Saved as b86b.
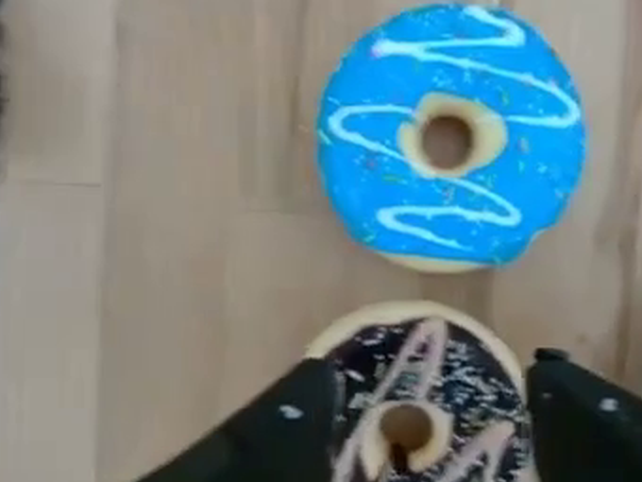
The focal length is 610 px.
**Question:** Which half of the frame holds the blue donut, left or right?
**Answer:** Right.

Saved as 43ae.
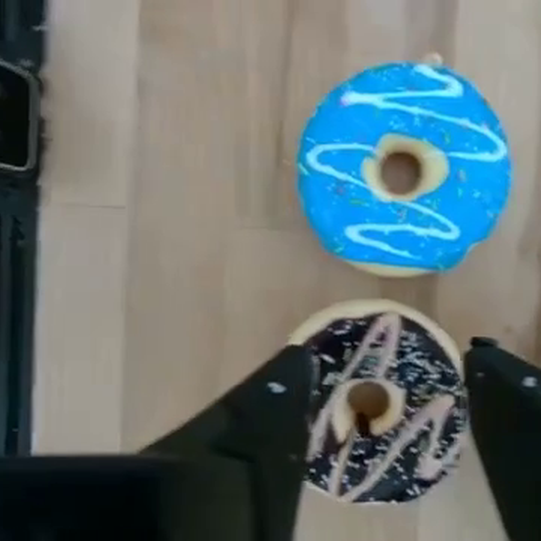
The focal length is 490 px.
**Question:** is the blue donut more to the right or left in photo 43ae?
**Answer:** Right.

